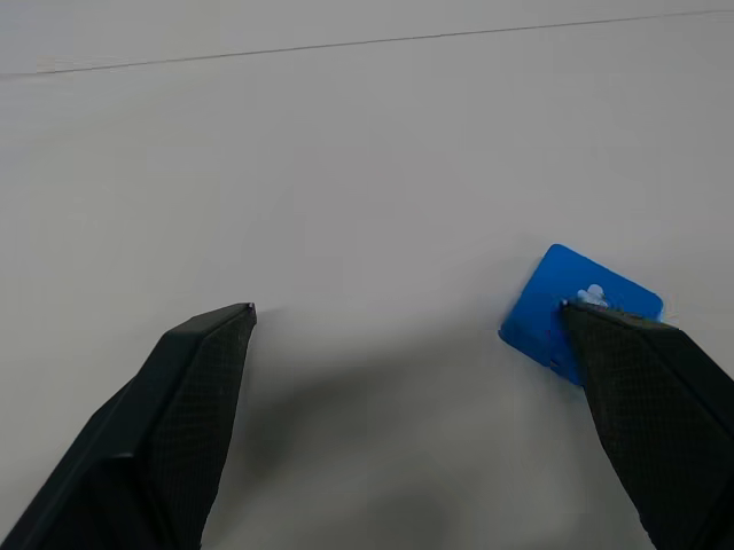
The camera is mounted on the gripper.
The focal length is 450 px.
Operator: Judging from the image, how far is the surface at <353, 482> from the surface at <643, 339>?
1) 59 mm 2) 27 mm
Robot: 1)
Operator: I want to know how far the surface at <178, 353> is from the surface at <577, 293>.
1) 88 mm 2) 194 mm 3) 60 mm 4) 131 mm
Robot: 1)
Operator: Is the gap between the camera and the surface at <643, 339> smaller than 30 mm?
1) Yes 2) No
Robot: 2)
Operator: Need depth of the surface at <640, 351> from the camera.
1) 47 mm 2) 112 mm 3) 72 mm 4) 31 mm
Robot: 3)
Operator: the depth at the surface at <592, 313>?
1) 134 mm 2) 89 mm
Robot: 2)
